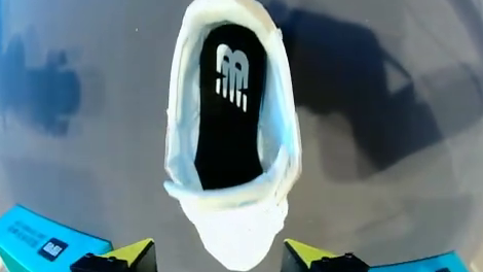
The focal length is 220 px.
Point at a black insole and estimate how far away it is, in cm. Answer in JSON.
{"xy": [232, 59], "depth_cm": 17.6}
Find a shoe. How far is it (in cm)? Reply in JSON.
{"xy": [232, 143], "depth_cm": 21.0}
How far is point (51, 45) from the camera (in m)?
0.233
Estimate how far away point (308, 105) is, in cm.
21.7
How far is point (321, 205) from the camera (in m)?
0.255
